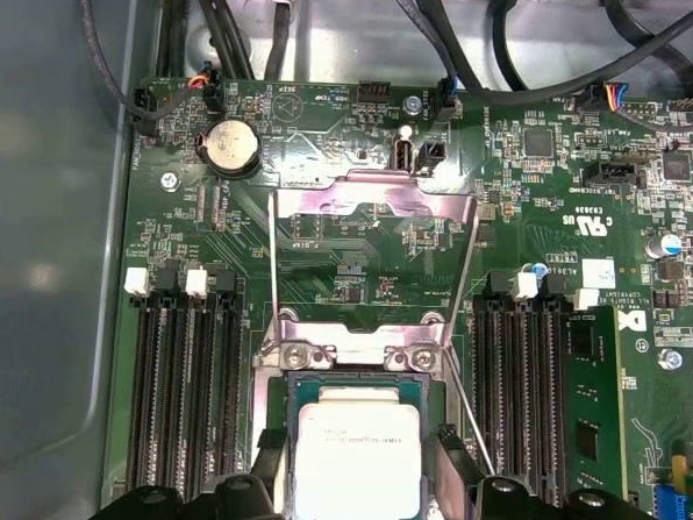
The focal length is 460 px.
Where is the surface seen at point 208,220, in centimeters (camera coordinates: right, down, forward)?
(-5.3, -1.5, 17.6)

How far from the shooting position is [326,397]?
0.163m

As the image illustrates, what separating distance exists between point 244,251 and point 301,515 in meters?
0.095

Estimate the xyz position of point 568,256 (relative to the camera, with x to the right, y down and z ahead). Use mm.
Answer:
(87, -1, 183)

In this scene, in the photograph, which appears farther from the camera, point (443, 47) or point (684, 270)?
point (684, 270)

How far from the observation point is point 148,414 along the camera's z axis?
0.163m

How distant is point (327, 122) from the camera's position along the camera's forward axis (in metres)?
0.185

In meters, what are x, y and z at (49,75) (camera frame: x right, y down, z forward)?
(-0.084, -0.053, 0.127)

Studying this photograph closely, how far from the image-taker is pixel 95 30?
0.499ft

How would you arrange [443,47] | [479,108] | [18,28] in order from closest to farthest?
1. [18,28]
2. [443,47]
3. [479,108]

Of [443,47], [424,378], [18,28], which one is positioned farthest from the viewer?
[424,378]

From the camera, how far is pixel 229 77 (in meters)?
0.196

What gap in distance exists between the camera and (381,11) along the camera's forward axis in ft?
0.681

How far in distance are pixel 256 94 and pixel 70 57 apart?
0.221 ft

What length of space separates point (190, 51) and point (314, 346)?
141mm

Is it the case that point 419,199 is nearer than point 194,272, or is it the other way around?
point 194,272

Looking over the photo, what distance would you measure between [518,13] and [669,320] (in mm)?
147

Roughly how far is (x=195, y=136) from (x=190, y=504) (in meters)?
0.130

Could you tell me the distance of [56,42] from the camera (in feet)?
0.426

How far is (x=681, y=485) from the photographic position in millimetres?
165

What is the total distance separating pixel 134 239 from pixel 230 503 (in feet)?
0.374

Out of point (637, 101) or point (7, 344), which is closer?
point (7, 344)

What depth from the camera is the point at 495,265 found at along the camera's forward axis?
7.11 inches
